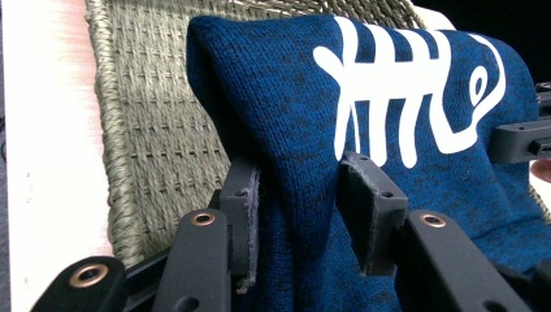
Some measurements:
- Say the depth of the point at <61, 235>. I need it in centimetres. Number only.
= 17.2
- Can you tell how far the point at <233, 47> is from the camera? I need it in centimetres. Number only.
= 8.0
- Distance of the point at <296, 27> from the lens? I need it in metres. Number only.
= 0.092
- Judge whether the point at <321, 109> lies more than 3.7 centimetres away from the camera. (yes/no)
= yes
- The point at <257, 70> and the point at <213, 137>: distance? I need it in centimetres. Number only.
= 16.8
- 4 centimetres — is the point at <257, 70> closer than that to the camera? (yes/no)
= no
